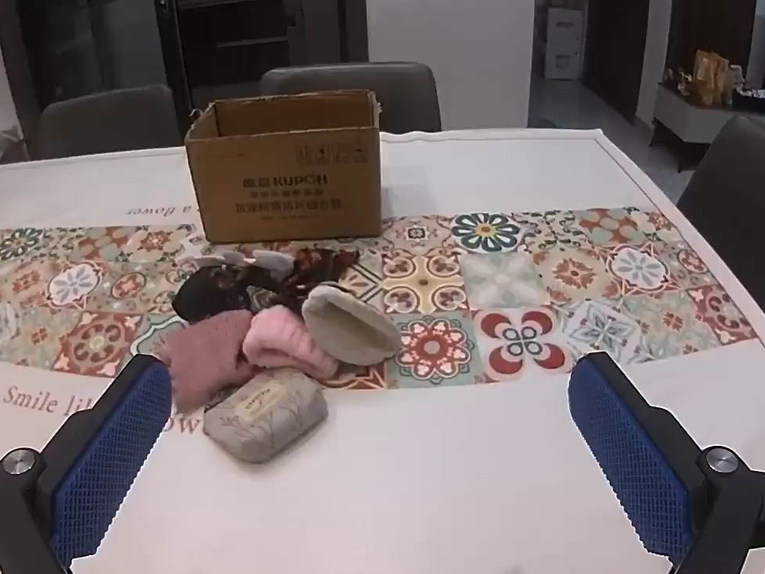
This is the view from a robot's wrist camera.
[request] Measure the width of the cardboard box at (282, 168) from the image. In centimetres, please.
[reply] 22.6 centimetres
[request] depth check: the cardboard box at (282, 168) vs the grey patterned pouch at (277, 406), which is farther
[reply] the cardboard box
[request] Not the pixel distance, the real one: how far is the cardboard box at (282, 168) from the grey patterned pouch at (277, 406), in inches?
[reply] 11.1 inches
